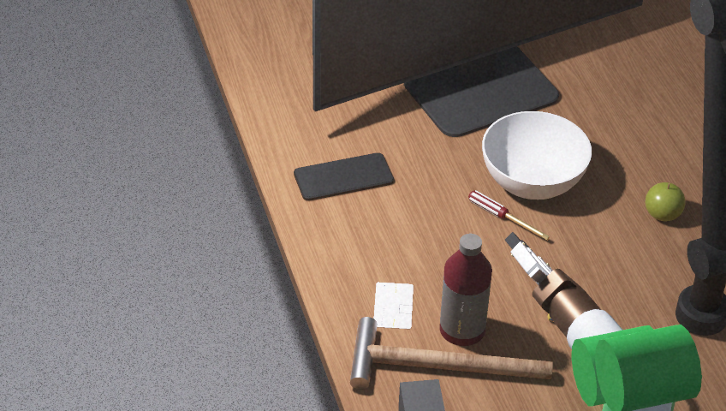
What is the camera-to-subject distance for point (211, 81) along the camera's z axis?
12.065ft

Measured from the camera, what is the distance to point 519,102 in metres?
2.612

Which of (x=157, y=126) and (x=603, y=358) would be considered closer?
(x=603, y=358)

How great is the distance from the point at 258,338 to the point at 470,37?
34.40 inches

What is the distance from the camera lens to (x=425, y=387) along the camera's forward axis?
6.975 ft

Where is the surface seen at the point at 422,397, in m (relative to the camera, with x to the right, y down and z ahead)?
(0.079, 0.254, 2.114)

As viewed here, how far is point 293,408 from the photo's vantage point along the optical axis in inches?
118.50

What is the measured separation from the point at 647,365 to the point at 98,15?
252.4 centimetres

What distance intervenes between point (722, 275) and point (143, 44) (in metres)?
1.921

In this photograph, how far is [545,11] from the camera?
2.589 meters

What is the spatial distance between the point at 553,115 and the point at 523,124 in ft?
0.163

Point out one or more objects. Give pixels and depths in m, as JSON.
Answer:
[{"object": "phone", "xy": [343, 176], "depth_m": 2.481}, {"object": "monitor", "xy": [443, 53], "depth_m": 2.539}]

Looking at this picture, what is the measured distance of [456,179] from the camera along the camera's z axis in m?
2.494

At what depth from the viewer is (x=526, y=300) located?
7.601ft

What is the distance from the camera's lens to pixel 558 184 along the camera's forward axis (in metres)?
2.393

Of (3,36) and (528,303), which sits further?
(3,36)

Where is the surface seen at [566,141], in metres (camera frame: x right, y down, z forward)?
(0.319, -0.100, 2.505)

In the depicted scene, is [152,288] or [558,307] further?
[152,288]
